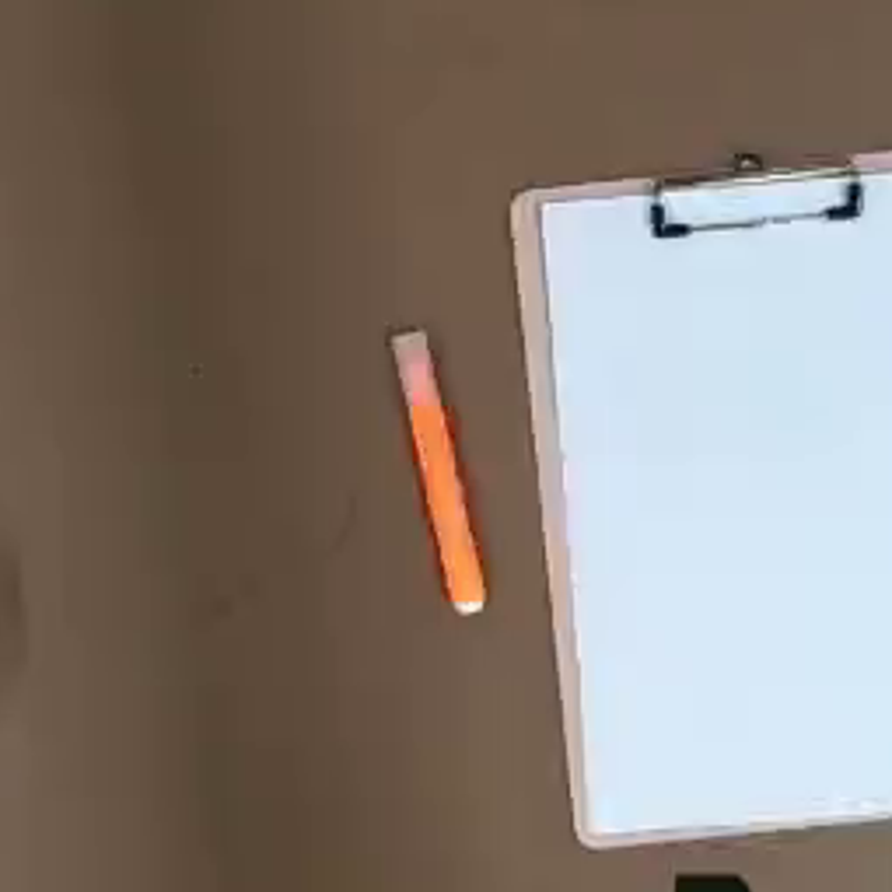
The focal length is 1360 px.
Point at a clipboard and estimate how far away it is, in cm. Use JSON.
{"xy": [771, 351], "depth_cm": 62.6}
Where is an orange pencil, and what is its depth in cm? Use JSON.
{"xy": [414, 362], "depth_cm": 63.1}
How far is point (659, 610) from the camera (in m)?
0.633
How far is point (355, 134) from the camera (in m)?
0.630
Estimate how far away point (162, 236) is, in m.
0.635
